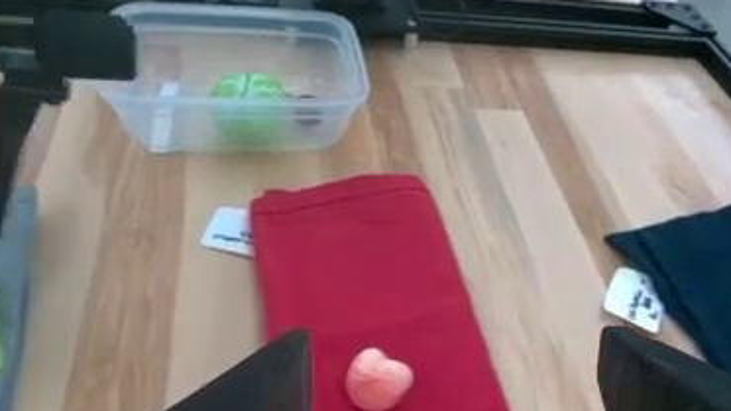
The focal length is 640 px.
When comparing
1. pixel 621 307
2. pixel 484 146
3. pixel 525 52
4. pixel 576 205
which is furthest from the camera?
pixel 525 52

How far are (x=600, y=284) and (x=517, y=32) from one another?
30.3 centimetres

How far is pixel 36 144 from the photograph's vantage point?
0.432 m

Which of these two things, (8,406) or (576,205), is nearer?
(8,406)

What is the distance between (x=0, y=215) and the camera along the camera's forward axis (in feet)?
0.964

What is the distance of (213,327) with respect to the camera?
0.343m

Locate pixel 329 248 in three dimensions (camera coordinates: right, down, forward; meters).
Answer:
(-0.021, 0.026, 0.380)

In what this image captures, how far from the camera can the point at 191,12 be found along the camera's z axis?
487 millimetres

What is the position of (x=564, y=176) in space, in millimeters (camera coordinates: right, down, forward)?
(152, -22, 479)

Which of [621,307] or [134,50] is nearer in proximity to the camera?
[134,50]

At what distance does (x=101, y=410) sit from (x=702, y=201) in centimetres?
43.5

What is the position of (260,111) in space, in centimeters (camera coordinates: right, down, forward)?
(-6.6, -6.0, 41.4)

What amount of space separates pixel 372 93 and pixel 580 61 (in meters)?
0.226

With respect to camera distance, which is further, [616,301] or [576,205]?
[576,205]

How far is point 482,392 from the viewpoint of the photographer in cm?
32.4

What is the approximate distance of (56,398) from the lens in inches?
11.97

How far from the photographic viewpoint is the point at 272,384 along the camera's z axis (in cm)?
8.1

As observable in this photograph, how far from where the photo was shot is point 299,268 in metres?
0.367

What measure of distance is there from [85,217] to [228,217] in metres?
0.084

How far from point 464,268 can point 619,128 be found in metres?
0.233

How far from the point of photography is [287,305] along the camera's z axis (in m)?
0.345

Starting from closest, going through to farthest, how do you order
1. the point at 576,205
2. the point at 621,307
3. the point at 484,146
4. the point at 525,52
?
the point at 621,307 < the point at 576,205 < the point at 484,146 < the point at 525,52
